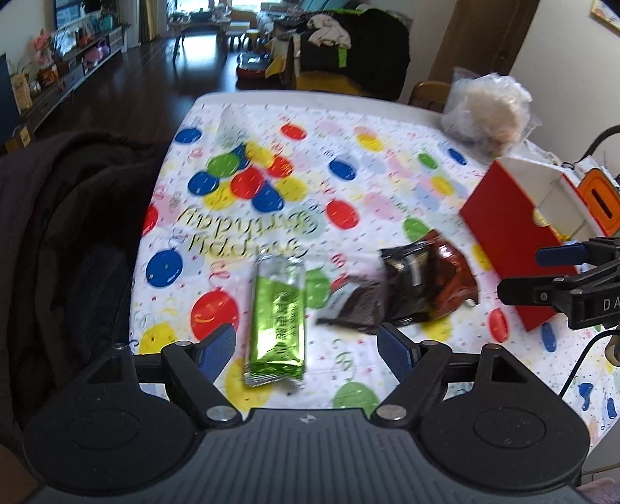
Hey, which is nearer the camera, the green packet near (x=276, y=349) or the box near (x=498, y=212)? The green packet
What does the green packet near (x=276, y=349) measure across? 0.043 m
